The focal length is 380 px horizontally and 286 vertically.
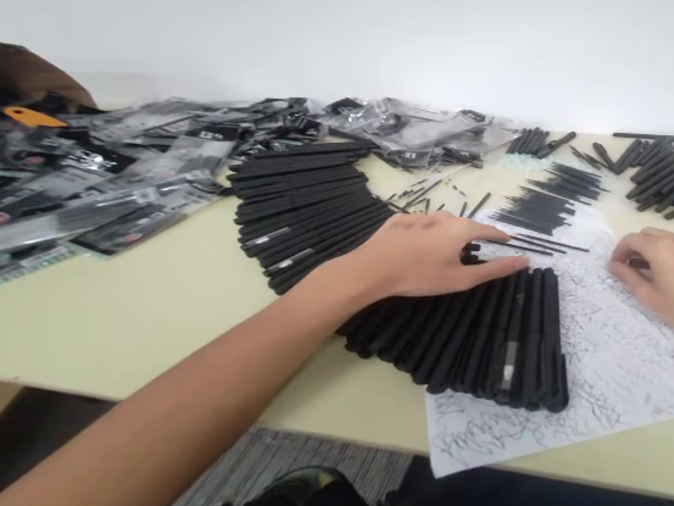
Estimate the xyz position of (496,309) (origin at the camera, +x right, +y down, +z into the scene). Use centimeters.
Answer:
(11.7, 6.3, 29.9)

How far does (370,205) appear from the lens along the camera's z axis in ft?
1.539

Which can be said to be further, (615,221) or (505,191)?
(505,191)

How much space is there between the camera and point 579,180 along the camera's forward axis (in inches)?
16.68

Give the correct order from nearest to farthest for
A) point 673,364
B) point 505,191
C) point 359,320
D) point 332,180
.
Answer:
point 673,364 → point 359,320 → point 505,191 → point 332,180

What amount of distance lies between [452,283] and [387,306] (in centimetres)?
6.9

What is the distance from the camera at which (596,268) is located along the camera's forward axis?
314 mm

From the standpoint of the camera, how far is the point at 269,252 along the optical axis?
0.437 metres

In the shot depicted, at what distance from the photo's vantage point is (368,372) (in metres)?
0.312

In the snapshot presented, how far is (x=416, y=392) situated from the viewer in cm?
28.8

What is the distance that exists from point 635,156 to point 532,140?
0.168 metres

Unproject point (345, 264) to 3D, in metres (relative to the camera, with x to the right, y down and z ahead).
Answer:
(0.006, 0.011, 0.311)

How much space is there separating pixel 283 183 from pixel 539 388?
0.428m

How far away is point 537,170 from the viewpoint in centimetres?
46.6

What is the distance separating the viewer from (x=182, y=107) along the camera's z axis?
80.3 centimetres

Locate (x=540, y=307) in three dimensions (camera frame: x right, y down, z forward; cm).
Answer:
(14.9, 6.3, 28.5)

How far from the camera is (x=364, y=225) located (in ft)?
1.433

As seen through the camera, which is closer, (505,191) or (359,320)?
(359,320)

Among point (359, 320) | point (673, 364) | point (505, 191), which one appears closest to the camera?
point (673, 364)

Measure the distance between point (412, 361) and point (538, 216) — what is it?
23.7 centimetres

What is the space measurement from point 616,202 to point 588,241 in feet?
0.322

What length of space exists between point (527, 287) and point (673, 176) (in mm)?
307
